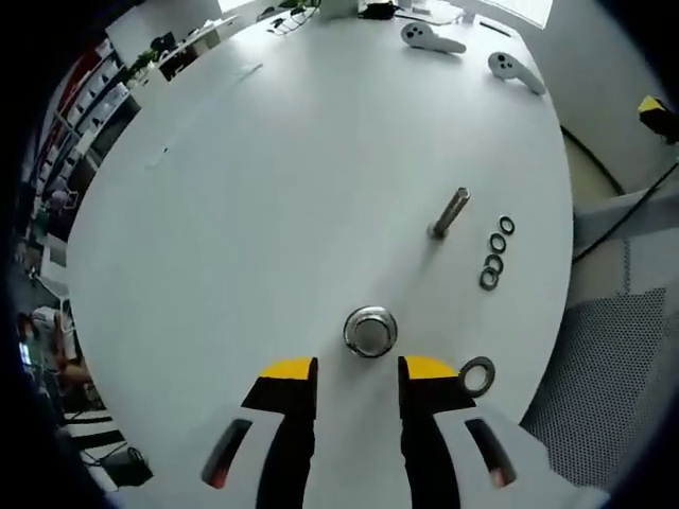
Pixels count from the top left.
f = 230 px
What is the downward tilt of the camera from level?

72 deg

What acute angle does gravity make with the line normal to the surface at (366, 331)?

7 deg

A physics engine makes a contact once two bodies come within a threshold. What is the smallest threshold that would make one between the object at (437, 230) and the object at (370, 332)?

2.8 inches

